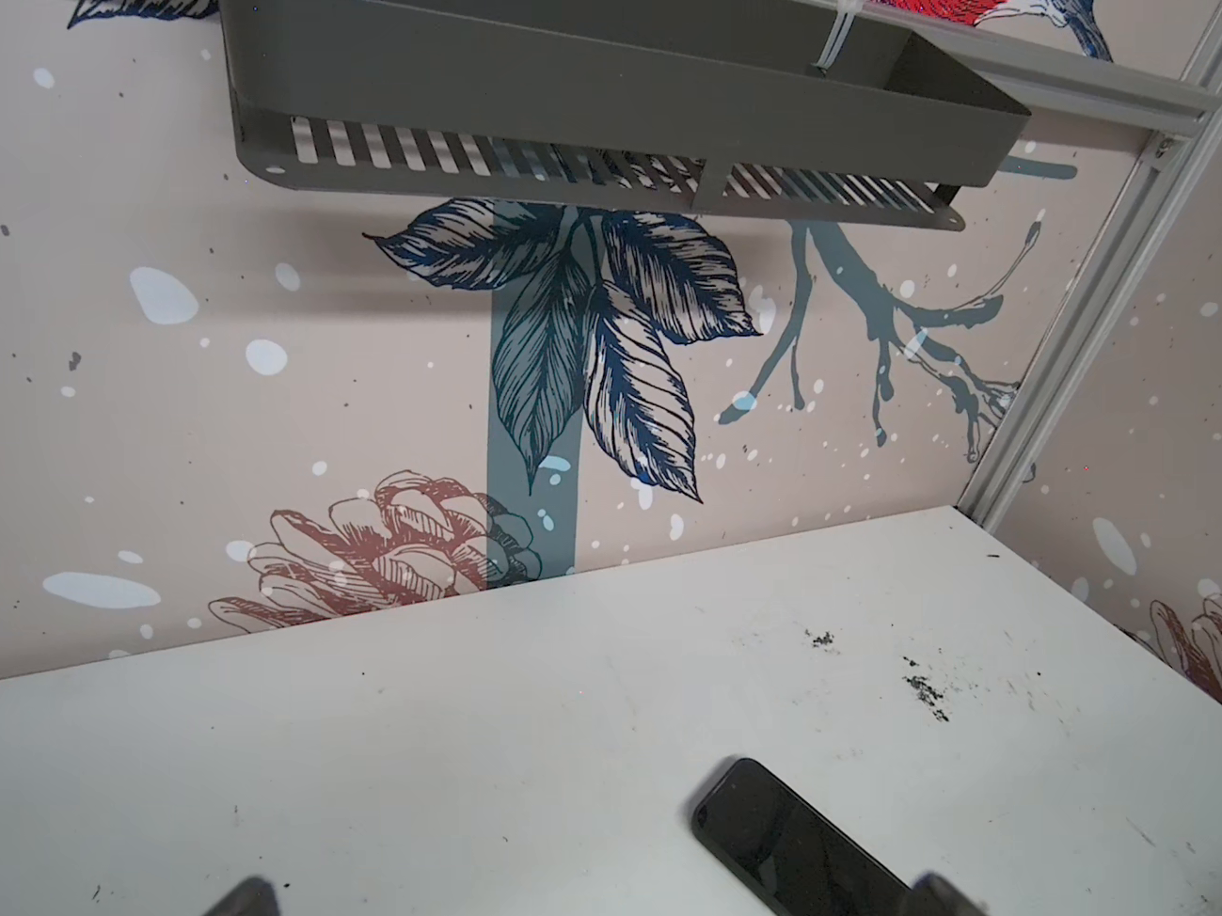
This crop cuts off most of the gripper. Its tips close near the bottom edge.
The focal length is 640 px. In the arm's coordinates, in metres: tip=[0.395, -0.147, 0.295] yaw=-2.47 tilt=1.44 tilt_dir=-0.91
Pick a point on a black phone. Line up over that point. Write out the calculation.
Black phone: pixel (783, 848)
Spot straight below the gripper: below the image
Offset right in the image ≈ 0.163 m
Offset up in the image ≈ 0.182 m
Image right, in the arm's axes = (cos(yaw), sin(yaw)) = (cos(-2.47), sin(-2.47)) = (-0.783, -0.622)
Image up, in the arm's axes = (-sin(yaw), cos(yaw)) = (0.622, -0.783)
Move = offset right · image right + offset up · image up = 0.163 · (-0.783, -0.622) + 0.182 · (0.622, -0.783) = (-0.014, -0.244) m
Target = tip + move = (0.395, -0.147) + (-0.014, -0.244) = (0.381, -0.391) m
Length of the move = √((-0.014)² + (-0.244)²) = 0.244 m
Lined up before the move (within 0.02 m)? 0.244 ≥ 0.02, so no
